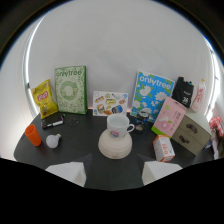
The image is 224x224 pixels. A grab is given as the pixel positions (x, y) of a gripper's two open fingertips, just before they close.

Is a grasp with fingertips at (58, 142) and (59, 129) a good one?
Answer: No

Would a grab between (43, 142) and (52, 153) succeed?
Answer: No

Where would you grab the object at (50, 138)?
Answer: [[53, 148], [54, 134]]

